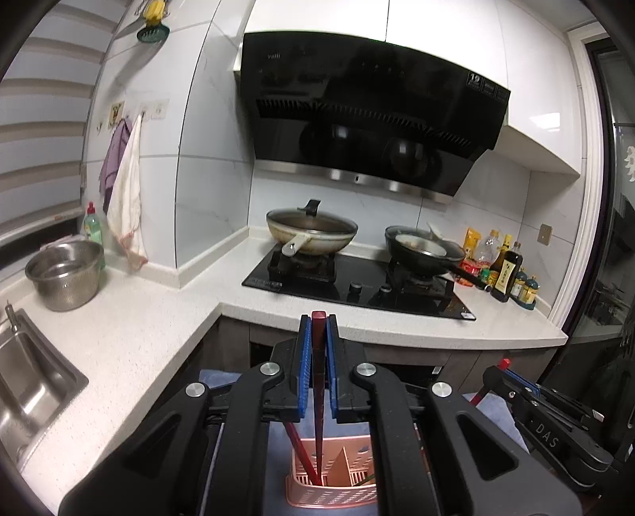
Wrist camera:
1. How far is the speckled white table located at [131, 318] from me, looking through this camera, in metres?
Approximately 0.431 m
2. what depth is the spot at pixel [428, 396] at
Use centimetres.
Approximately 6.4 cm
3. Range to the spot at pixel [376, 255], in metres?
Approximately 1.108 m
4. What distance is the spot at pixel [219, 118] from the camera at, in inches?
Approximately 24.7 in
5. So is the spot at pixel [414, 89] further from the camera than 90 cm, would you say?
No
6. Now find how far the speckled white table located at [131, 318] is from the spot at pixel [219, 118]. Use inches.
Approximately 24.4 in
